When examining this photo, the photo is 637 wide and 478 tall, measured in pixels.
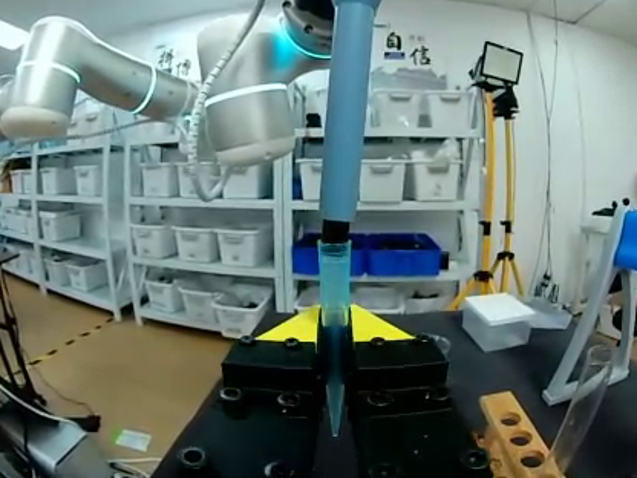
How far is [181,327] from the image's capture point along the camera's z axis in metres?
2.21

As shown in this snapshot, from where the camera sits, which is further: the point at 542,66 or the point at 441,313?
the point at 542,66

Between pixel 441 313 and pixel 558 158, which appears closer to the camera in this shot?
pixel 441 313

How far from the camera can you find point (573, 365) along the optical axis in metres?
0.31

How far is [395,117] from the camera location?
68.36 inches

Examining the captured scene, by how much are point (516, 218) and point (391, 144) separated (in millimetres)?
1172

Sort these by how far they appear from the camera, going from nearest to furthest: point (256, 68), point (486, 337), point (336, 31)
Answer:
point (336, 31) < point (256, 68) < point (486, 337)

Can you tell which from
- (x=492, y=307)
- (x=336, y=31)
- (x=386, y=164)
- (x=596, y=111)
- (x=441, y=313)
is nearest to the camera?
(x=336, y=31)

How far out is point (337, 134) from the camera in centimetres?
8.3

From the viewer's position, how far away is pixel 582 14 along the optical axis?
1.63 m

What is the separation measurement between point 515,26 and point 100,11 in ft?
12.50

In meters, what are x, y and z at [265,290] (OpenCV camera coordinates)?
(-0.360, 0.354, 2.175)

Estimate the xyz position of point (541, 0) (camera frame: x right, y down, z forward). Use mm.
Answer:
(1866, -1910, 1645)

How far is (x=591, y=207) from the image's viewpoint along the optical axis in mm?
2084

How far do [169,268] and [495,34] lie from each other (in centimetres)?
335.1

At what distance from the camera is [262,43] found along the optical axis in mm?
305

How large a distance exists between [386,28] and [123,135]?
2.24 meters

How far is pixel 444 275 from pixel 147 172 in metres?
2.07

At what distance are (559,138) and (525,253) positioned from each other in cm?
101.5

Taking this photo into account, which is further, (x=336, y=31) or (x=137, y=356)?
(x=137, y=356)

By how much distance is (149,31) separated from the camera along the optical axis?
235.2 cm

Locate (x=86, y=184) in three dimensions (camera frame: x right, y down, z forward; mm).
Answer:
(-1839, -346, 2046)

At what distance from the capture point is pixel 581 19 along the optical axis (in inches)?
66.89
